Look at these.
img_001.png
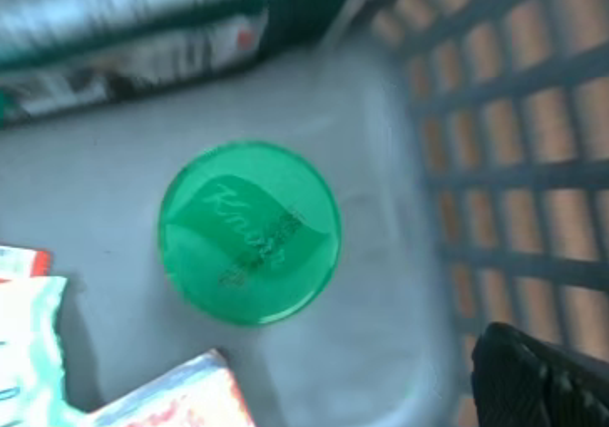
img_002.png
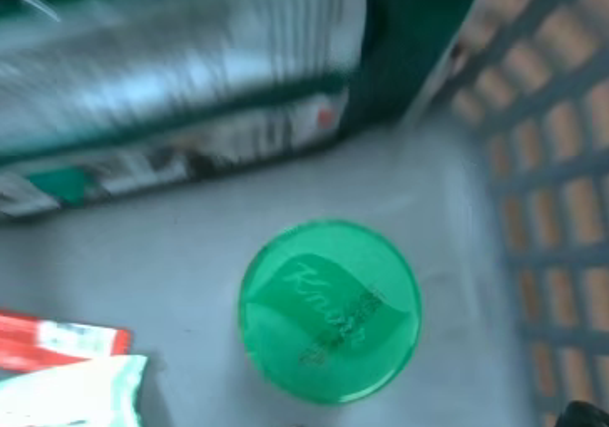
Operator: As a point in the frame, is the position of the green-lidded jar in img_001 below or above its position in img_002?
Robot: above
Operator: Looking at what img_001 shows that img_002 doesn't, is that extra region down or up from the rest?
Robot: down
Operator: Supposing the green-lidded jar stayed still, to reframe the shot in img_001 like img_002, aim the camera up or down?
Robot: up
